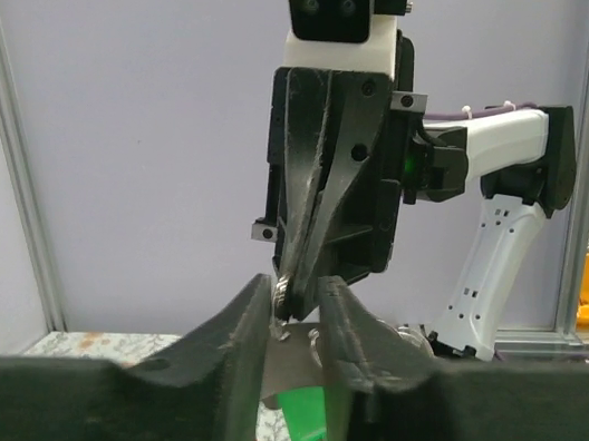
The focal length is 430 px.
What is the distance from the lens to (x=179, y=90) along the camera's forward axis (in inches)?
30.74

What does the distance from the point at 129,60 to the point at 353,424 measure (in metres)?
0.83

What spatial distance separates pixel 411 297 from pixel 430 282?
0.05m

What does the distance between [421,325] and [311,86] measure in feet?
2.40

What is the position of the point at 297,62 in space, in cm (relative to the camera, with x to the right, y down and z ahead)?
(0.2, -8.2, 22.7)

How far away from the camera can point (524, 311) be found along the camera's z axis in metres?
0.80

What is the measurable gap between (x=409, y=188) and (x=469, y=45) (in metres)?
0.50

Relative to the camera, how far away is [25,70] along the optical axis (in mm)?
808

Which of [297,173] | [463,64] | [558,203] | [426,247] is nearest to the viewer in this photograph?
[297,173]

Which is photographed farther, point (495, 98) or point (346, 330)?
point (495, 98)

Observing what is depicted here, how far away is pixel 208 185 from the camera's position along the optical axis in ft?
2.70

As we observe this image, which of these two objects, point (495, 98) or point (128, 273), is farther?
point (128, 273)

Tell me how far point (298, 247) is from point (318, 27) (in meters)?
0.12

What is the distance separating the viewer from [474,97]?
722 mm

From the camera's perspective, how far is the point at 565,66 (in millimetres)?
692

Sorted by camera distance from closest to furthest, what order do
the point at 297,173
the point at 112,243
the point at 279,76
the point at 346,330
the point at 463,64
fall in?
the point at 346,330, the point at 297,173, the point at 279,76, the point at 463,64, the point at 112,243

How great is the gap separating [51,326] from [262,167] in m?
0.59

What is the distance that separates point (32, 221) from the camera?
876mm

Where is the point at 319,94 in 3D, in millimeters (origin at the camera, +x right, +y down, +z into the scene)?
(12, -60, 206)

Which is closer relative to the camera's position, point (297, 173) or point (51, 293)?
point (297, 173)

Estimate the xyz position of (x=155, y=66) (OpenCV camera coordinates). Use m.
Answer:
(-0.245, -0.273, 0.774)

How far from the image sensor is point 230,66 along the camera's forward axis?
757 mm

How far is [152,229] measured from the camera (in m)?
0.86
